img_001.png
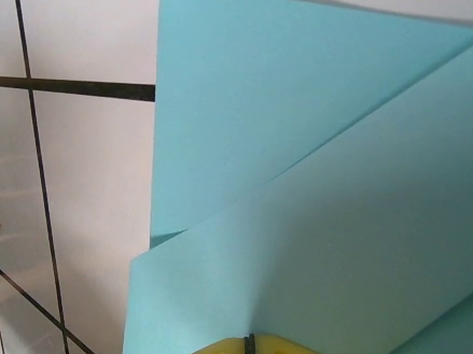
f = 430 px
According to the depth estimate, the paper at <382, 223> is 7 cm from the camera.
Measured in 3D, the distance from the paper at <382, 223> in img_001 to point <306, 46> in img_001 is 3 cm.
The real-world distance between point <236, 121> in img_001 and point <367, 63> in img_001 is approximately 3 cm.
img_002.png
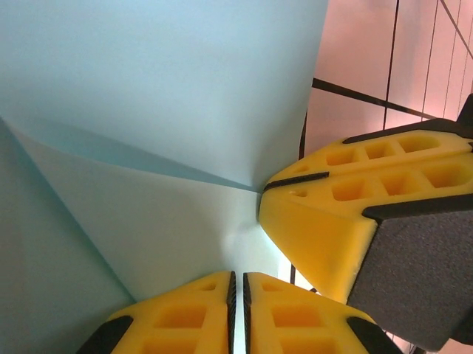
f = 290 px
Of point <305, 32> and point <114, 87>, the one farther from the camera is point <305, 32>.
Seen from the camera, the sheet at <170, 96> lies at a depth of 7 cm.
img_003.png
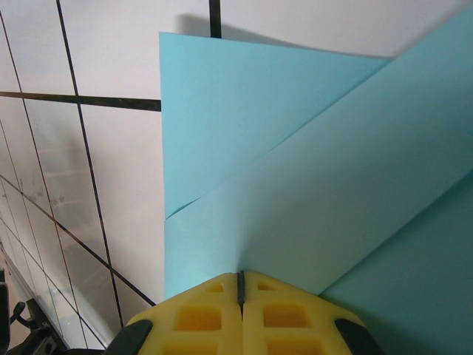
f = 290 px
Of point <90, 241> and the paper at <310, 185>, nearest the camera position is the paper at <310, 185>.
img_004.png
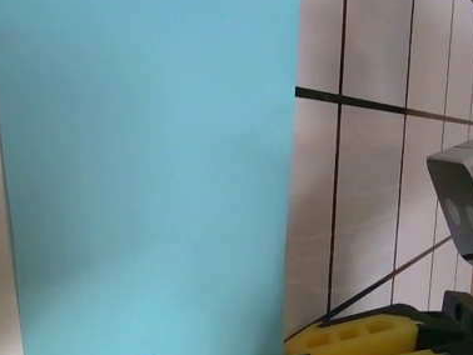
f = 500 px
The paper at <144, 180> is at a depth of 13 cm.
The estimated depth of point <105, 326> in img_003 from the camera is 22 cm.
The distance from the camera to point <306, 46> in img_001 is 7 cm.
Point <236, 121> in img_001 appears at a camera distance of 8 cm.
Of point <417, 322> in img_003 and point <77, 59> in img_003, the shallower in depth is point <417, 322> in img_003.
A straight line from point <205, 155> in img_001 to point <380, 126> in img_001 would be 4 cm long.
